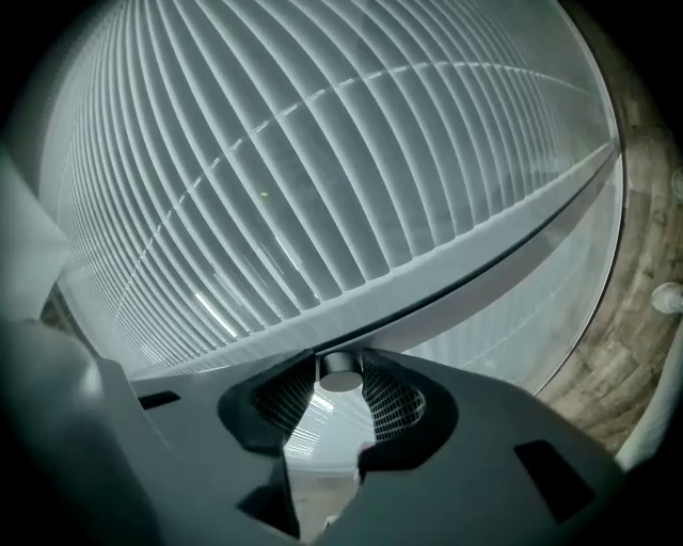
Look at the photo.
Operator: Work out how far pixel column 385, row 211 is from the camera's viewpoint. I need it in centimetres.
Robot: roughly 8cm
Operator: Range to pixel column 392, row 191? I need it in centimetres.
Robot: roughly 8cm
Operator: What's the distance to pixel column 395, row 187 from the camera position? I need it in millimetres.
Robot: roughly 76mm
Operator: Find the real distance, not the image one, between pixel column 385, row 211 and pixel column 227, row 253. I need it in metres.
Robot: roughly 0.10m
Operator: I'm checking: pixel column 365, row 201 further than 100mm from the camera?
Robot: nope
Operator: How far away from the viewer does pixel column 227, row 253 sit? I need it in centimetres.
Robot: roughly 10cm
